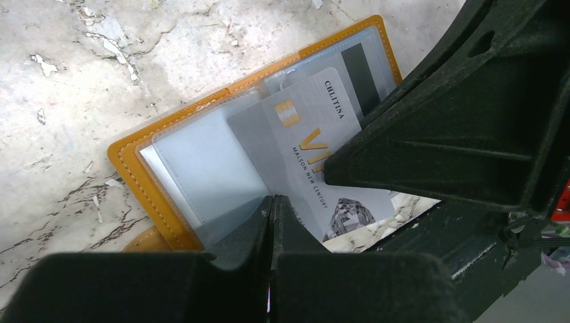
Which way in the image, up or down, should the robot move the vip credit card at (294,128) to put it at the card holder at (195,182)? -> down
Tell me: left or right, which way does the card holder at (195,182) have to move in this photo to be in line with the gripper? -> right
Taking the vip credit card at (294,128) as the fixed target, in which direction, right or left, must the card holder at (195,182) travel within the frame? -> right
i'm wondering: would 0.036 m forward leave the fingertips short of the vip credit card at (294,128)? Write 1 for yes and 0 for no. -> 0
